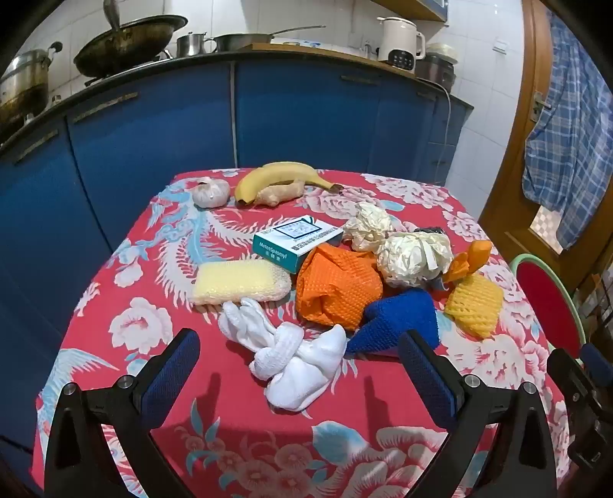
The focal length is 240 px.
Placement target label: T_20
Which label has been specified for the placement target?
The specified placement target label is T_20.

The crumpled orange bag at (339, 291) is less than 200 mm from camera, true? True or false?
true

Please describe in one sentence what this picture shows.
The picture shows a kitchen in which assorted items, including fruit, cloths and a small box, lie on a table with a floral covering, with black gripper fingers in the foreground.

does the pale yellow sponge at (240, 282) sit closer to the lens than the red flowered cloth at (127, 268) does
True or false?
true

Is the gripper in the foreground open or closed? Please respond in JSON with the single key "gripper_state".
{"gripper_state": "open"}

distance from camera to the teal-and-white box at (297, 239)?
212 mm

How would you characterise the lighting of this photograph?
The scene is well lit, and the items on the table are clearly visible.

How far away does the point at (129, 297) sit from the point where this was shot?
194 mm

